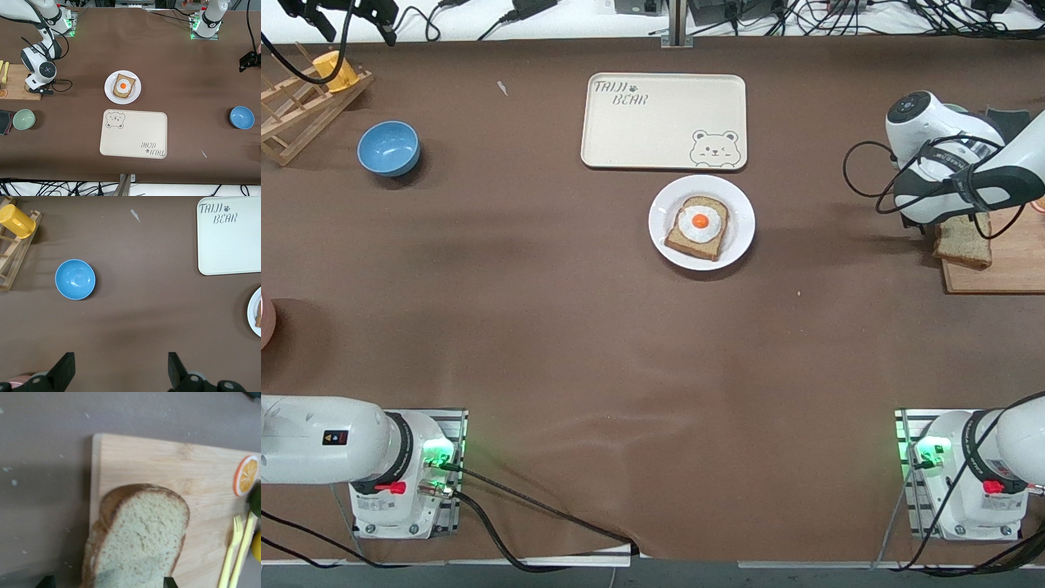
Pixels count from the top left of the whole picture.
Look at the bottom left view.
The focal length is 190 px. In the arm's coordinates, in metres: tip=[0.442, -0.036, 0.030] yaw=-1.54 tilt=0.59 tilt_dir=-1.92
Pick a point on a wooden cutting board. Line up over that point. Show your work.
Wooden cutting board: pixel (202, 476)
Where the gripper would land: (108, 579)
Gap right in the image ≈ 0.136 m
Gap up in the image ≈ 0.076 m
Image right, in the arm's axes = (cos(yaw), sin(yaw)) = (cos(-1.54), sin(-1.54)) = (0.031, -1.000)
Image up, in the arm's axes = (-sin(yaw), cos(yaw)) = (1.000, 0.031)
Move = gap right × image right + gap up × image up = 0.136 × (0.031, -1.000) + 0.076 × (1.000, 0.031) = (0.080, -0.134) m
New position = tip + move = (0.442, -0.036) + (0.080, -0.134) = (0.522, -0.170) m
Length of the move = √(0.080² + (-0.134)²) = 0.156 m
Already lined up (within 0.02 m)? 0.156 ≥ 0.02, so no
